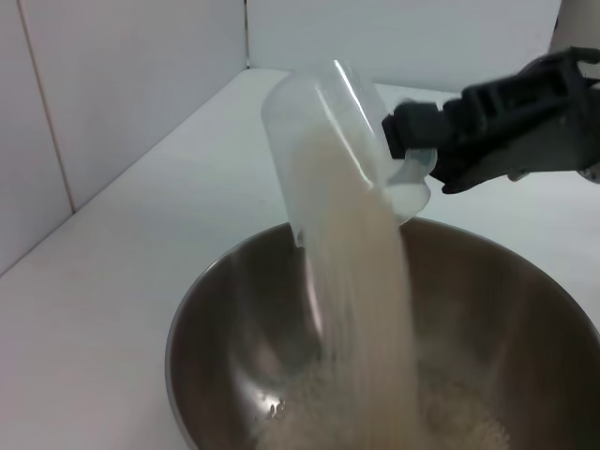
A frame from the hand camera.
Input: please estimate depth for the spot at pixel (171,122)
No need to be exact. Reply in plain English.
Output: I'd estimate 66 centimeters.
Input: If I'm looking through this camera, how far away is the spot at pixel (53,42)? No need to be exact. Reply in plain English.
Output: Estimated at 46 centimeters.
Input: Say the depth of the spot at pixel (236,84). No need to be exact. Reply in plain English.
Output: It's 77 centimeters away.
